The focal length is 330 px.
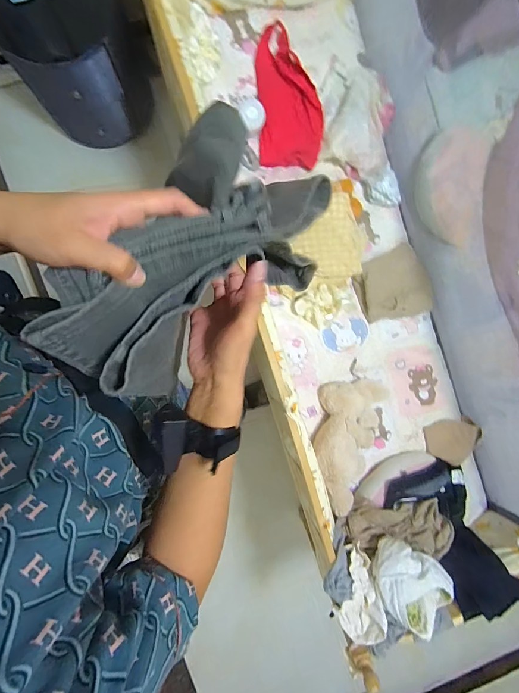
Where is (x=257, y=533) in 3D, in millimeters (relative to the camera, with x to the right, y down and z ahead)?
(-9, 985, 1686)

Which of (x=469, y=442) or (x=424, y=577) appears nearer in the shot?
(x=424, y=577)

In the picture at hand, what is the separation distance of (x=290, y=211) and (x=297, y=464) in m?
0.786

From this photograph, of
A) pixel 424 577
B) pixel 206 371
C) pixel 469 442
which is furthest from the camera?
pixel 469 442

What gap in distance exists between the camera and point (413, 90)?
3.389 feet

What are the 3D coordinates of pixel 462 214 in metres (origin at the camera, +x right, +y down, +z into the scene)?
(0.549, -0.349, 0.892)

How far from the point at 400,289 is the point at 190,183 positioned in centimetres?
84.4

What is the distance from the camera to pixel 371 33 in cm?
101.1

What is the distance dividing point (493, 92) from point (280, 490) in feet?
5.863

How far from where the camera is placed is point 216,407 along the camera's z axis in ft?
1.136

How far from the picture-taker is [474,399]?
0.978 meters

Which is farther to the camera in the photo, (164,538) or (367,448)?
(367,448)

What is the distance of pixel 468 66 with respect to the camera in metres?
1.060

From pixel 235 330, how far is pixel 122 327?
9.9 centimetres

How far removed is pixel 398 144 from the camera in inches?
44.34

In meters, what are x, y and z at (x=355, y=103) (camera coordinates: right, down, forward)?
(0.280, -0.698, 0.998)

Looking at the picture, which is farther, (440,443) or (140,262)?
(440,443)

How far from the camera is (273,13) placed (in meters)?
0.999

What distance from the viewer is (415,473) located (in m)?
0.932

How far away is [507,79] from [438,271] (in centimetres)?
66.0

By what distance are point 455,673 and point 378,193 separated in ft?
7.246

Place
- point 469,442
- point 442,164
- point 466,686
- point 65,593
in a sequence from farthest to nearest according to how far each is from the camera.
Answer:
point 466,686 > point 469,442 > point 442,164 > point 65,593

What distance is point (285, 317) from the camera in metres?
1.008
